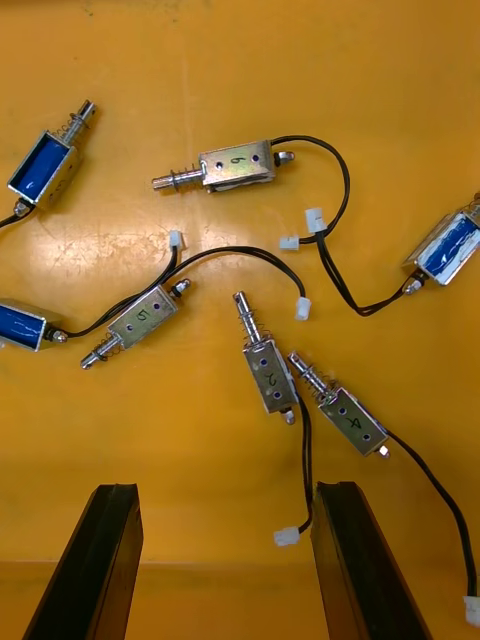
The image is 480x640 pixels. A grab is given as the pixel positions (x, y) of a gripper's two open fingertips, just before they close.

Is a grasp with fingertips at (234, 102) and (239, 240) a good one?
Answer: Yes

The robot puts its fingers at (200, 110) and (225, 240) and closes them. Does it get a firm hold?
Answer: Yes

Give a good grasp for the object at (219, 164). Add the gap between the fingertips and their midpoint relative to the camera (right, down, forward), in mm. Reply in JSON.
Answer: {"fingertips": [[216, 131], [230, 214]], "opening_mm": 36, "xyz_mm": [-3, -60, 171]}

